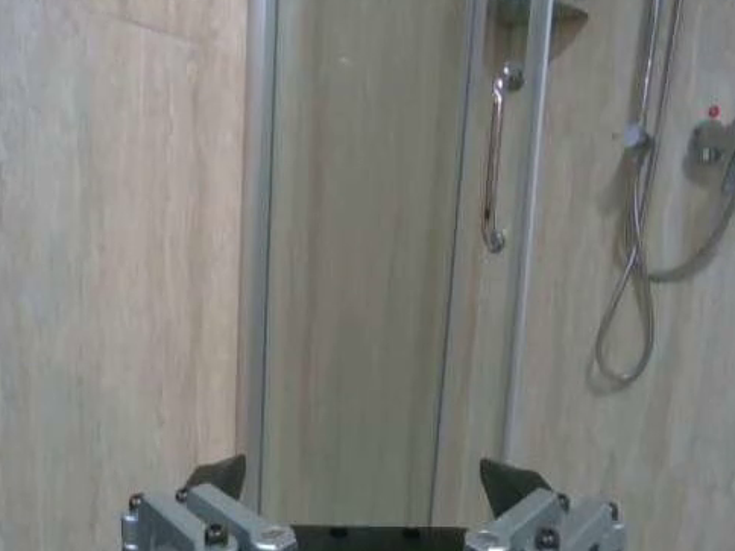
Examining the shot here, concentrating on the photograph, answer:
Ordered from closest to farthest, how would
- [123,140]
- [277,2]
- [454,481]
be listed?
[454,481]
[123,140]
[277,2]

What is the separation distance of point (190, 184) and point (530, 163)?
0.497 metres

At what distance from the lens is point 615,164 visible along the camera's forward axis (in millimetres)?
1245

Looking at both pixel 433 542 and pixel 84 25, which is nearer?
pixel 433 542

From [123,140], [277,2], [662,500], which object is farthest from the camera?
[662,500]

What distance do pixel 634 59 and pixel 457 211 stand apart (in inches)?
34.85

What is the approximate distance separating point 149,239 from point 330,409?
0.333 metres

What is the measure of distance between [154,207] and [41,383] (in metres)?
0.238

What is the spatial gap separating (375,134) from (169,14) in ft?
1.101

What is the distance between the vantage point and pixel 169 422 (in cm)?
76.9

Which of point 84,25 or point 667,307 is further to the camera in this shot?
point 667,307

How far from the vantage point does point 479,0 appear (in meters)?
0.575

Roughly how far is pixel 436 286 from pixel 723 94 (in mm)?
904

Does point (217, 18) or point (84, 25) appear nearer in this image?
point (84, 25)

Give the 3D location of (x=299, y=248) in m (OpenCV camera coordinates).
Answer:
(-0.104, -0.031, 0.740)

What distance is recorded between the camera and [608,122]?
1.260 metres

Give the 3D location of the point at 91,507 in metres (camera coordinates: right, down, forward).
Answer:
(-0.409, 0.257, 0.689)

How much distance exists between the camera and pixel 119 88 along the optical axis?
669 millimetres

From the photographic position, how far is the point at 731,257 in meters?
1.098

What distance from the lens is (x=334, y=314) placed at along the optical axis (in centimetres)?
73.8

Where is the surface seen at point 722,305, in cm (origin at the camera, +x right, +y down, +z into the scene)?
(76.4, 5.1, 110.4)

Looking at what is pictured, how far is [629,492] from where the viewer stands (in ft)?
3.883

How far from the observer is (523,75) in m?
0.570
